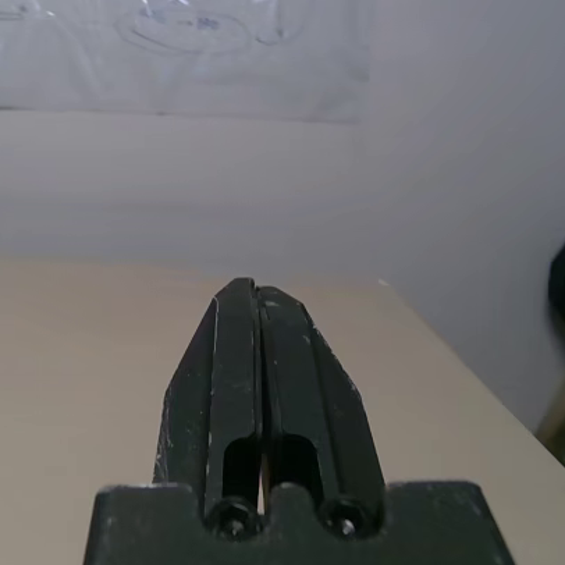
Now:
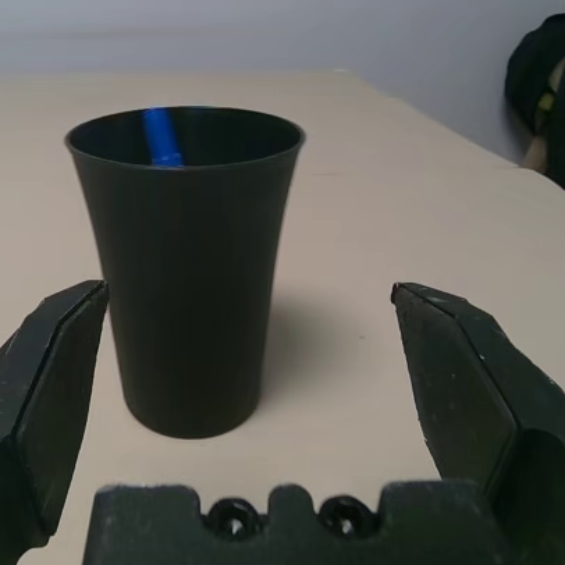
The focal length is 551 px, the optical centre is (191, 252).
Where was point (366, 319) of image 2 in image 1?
out of view
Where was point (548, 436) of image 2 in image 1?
on the gripper
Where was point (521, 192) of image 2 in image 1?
out of view
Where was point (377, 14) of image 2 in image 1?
[416, 211]
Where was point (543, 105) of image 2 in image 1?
out of view
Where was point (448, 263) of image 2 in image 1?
out of view
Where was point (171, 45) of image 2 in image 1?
[211, 225]
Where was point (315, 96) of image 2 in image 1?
[353, 327]
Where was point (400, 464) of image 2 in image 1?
out of view
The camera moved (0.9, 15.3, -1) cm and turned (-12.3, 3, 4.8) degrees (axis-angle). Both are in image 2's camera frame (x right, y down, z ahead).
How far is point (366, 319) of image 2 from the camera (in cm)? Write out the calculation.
In image 1: out of view, so can't triangulate
Estimated depth: about 28.9 cm
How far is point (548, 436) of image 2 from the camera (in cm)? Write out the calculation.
In image 1: it moves with the camera, so can't triangulate
Estimated depth: about 7.4 cm
